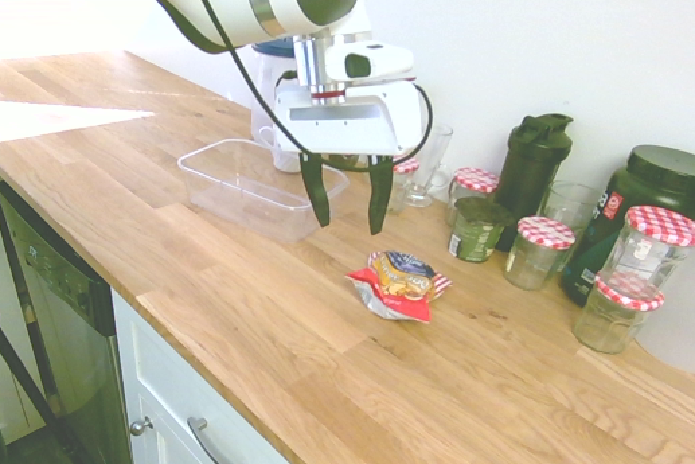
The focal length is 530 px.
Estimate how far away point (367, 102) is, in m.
0.569
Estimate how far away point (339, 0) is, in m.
0.477
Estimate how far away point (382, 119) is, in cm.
56.0
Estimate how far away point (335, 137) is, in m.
0.615
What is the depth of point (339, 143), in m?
0.613
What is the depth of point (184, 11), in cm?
50.8
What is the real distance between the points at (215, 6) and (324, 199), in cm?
26.6
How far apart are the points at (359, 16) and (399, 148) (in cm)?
14.1
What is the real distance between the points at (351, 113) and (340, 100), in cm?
1.9
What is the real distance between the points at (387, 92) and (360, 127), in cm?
5.6
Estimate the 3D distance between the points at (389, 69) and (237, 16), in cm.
15.6
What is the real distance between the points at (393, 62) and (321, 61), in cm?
7.6
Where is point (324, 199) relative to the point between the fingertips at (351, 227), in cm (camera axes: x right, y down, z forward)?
-3.3, -3.8, 1.4
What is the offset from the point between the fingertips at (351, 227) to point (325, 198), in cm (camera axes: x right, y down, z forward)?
-3.1, -4.0, 1.5
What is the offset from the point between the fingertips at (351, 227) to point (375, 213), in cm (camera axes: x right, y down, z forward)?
2.2, -1.0, -5.2
